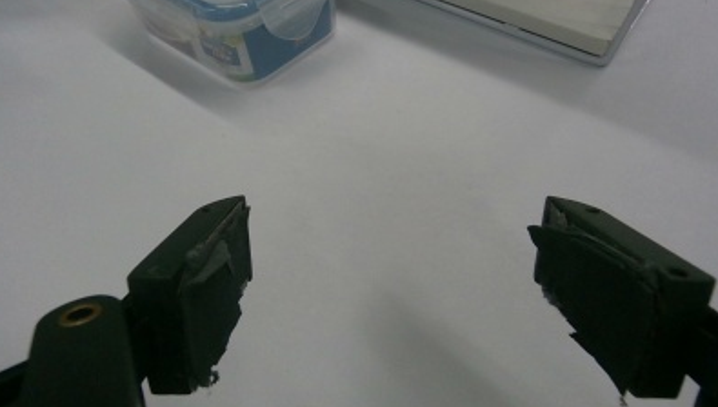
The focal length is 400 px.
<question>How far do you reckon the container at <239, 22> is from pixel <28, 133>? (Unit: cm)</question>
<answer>The actual distance between the container at <239, 22> and pixel <28, 133> is close to 13.0 cm.</answer>
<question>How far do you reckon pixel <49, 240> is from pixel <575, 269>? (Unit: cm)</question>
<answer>The actual distance between pixel <49, 240> and pixel <575, 269> is close to 19.9 cm.</answer>
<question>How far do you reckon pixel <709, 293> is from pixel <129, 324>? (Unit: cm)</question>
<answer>The actual distance between pixel <709, 293> and pixel <129, 324> is close to 9.3 cm.</answer>
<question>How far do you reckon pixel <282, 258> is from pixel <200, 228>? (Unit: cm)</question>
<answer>The actual distance between pixel <282, 258> and pixel <200, 228> is close to 8.5 cm.</answer>
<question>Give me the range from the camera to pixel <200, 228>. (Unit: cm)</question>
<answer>Pixel <200, 228> appears at a camera distance of 8.0 cm.</answer>
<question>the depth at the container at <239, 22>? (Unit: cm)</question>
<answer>Measured from the camera, the container at <239, 22> is 18.2 cm away.</answer>
